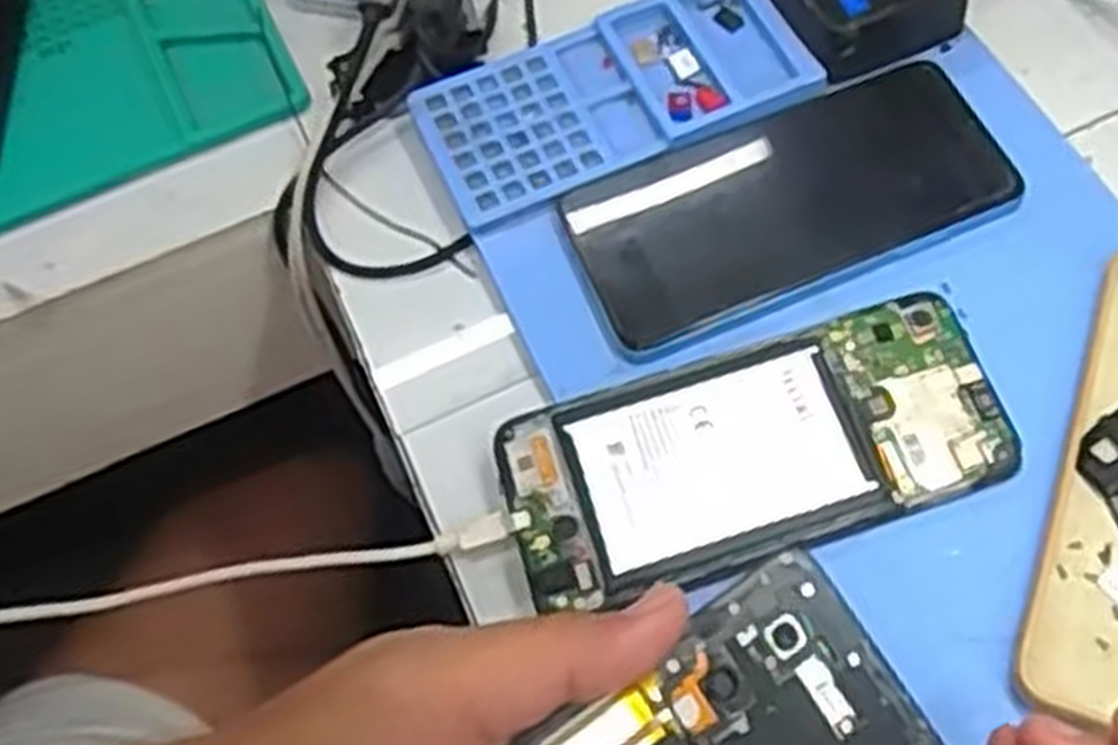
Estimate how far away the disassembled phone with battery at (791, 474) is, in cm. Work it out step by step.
Opposite edges: (512, 534), (991, 384)
Actual size ≈ 16.4 cm
Apparent size = √((991 - 512)² + (534 - 384)²) = 502 px
Focal length ≈ 1270 px
Depth = focal length × actual size / apparent size = 1270 × 16.4 / 502 = 41.5 cm
